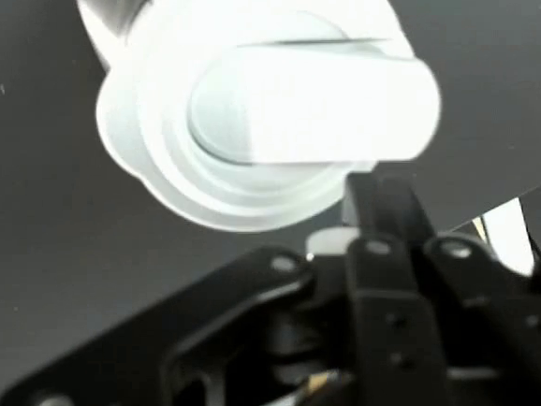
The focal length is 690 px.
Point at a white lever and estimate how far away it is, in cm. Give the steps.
Location: (295, 103)
Edge pixels: (190, 106), (439, 99)
Span in the image = sqrt((439 - 190)**2 + (106 - 99)**2) = 249 px
Physical span ~ 6.9 cm
Depth = focal length * physical span / span in the image = 690 * 6.9 / 249 = 19.1 cm
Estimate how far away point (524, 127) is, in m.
0.54
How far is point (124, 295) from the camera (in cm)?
49.6
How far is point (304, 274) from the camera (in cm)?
12.0
